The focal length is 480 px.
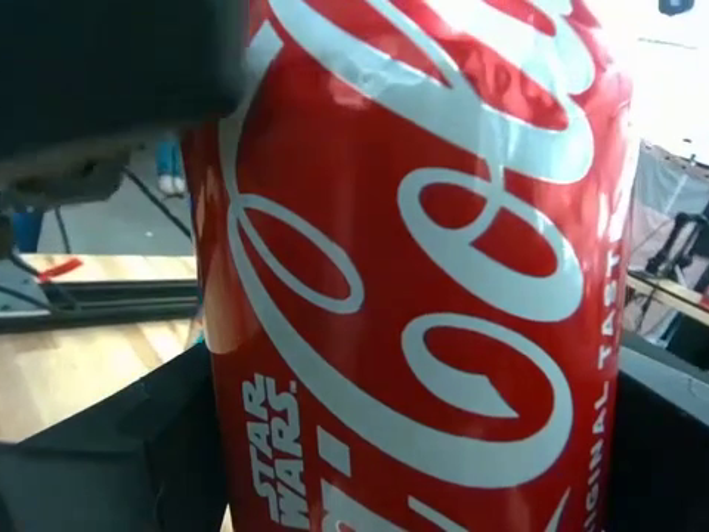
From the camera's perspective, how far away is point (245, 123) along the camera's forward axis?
0.058 meters

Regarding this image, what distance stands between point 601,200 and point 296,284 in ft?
0.131

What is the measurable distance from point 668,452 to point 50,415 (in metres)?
0.488

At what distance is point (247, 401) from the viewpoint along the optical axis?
69mm

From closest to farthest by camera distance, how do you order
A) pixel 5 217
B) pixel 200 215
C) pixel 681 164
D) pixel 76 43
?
pixel 76 43
pixel 200 215
pixel 5 217
pixel 681 164

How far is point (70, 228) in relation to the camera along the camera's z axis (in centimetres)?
266.7

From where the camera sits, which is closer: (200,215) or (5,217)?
(200,215)

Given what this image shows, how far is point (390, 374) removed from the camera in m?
0.060

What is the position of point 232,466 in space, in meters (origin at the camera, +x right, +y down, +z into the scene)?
(-0.019, 0.031, 0.075)

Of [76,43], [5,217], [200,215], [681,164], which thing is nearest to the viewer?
[76,43]

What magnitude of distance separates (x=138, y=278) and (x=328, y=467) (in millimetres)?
699

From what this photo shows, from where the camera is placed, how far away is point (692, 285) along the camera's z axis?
248.3 cm

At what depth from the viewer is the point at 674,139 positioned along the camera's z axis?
3.479 m

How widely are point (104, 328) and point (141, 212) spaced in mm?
2953

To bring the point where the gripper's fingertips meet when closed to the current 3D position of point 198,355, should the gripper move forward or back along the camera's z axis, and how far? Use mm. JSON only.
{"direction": "back", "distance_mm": 24}

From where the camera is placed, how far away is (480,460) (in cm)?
6.1

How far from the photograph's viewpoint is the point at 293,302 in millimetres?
61

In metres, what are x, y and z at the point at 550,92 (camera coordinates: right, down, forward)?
(0.023, -0.021, 0.056)

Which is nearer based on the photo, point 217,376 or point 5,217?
point 217,376

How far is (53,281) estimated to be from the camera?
0.592 metres

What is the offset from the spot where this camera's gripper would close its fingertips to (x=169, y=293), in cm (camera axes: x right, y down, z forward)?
(-26.6, 2.0, 55.5)

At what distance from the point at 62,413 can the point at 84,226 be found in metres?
2.643

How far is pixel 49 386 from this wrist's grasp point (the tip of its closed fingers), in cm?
47.1

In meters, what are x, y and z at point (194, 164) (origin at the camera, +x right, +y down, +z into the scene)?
(-0.022, -0.014, 0.065)

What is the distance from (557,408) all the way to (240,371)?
0.043 meters

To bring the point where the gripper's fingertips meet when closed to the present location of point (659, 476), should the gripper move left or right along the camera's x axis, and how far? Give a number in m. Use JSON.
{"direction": "right", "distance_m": 0.032}

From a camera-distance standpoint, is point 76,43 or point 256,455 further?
point 256,455
